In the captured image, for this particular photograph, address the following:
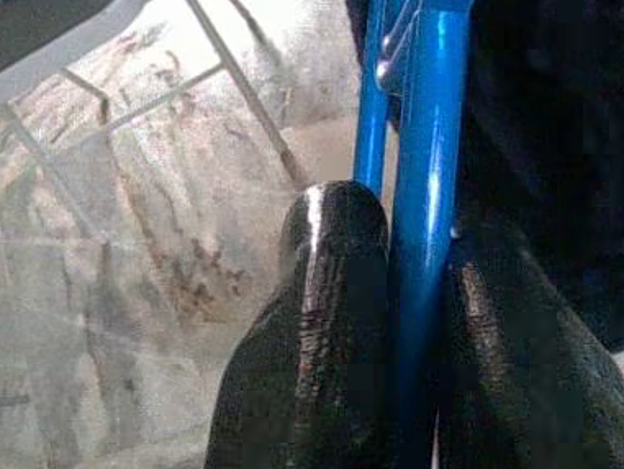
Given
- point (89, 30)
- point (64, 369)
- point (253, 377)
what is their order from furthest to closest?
1. point (64, 369)
2. point (89, 30)
3. point (253, 377)

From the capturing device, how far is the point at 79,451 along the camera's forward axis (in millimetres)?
1078

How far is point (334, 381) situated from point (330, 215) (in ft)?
0.088

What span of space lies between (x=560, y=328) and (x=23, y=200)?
1.522m

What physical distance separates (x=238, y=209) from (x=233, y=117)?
0.219 metres

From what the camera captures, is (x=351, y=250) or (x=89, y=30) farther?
(x=89, y=30)

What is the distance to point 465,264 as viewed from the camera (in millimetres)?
76

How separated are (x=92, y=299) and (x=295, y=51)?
596 millimetres

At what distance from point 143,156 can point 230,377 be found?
1.325 metres

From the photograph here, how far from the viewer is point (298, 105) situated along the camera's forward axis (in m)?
1.214

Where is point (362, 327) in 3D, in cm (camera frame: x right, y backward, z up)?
(0.5, -6.7, -0.9)

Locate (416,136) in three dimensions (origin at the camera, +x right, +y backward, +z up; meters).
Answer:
(0.013, -0.084, 0.012)

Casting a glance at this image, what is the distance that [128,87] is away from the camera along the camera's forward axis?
148.0 centimetres

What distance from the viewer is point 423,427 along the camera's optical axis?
0.079 metres

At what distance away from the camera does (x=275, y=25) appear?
135.9cm

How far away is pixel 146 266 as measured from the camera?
3.917ft

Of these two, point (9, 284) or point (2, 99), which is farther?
point (9, 284)

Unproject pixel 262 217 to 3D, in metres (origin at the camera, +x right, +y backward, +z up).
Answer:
(-0.082, -1.125, 0.030)

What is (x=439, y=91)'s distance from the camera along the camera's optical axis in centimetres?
8.4

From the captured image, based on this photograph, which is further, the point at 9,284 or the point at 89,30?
the point at 9,284

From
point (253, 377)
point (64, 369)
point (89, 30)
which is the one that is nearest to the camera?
point (253, 377)

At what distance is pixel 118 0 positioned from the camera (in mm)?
904

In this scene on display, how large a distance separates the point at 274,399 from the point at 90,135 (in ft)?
4.808
